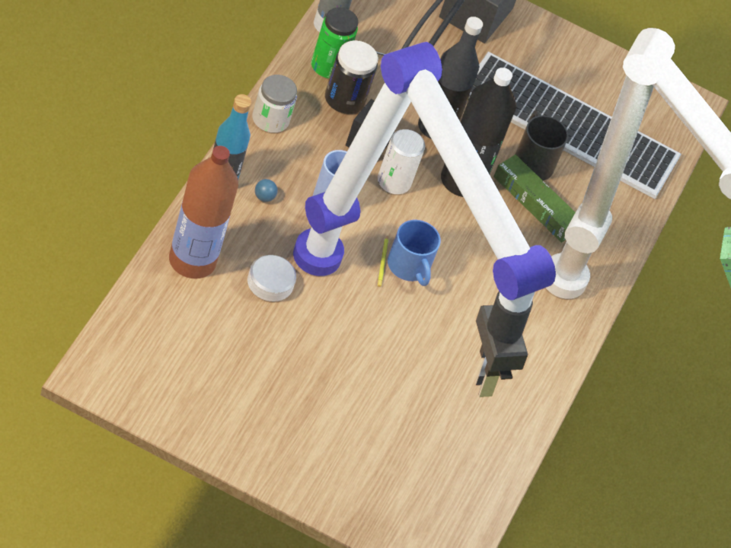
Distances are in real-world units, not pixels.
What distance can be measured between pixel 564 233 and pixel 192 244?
2.437ft

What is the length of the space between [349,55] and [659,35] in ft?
2.48

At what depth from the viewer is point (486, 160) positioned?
15.609 feet

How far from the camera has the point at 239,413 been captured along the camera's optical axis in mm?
4439

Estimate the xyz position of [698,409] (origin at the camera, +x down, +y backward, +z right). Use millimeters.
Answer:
(296, -5570, 730)

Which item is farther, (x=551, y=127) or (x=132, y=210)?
(x=132, y=210)

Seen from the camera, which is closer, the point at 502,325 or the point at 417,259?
the point at 502,325

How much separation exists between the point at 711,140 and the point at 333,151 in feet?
2.50

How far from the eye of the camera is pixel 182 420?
4.41 metres

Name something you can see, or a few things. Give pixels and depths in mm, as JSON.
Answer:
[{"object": "jar", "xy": [275, 103], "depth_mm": 4765}, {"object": "box", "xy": [535, 195], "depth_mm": 4830}]

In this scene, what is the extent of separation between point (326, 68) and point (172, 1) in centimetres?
112.7

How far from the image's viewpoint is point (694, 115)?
4271 millimetres

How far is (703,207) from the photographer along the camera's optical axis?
5.92 metres

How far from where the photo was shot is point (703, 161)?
19.714 ft

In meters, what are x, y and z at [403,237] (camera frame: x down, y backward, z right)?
(-0.067, -4.709, 0.070)

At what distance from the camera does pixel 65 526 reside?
505.9 centimetres

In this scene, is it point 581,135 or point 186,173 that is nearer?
point 581,135

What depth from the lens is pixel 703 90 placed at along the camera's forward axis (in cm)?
514.3
